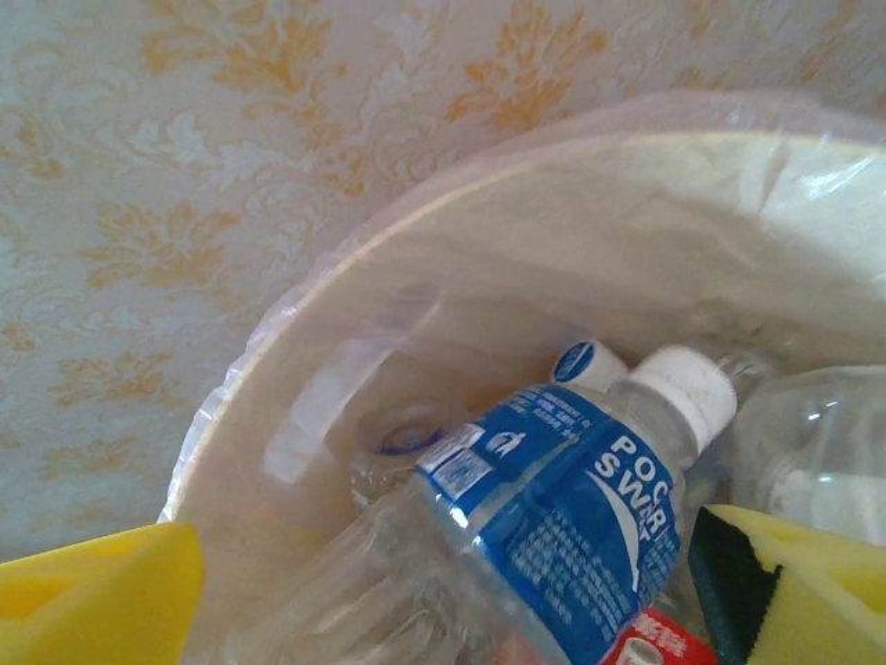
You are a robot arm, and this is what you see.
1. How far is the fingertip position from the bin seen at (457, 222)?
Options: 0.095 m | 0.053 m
0.095 m
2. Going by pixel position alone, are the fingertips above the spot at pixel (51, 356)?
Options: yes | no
no
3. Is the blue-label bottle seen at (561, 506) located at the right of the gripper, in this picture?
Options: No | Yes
Yes
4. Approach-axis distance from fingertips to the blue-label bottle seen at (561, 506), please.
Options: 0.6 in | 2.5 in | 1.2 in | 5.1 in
1.2 in
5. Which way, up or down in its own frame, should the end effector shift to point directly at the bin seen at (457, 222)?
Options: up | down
up
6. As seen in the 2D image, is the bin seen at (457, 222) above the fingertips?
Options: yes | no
yes
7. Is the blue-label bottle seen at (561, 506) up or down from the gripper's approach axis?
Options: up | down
down
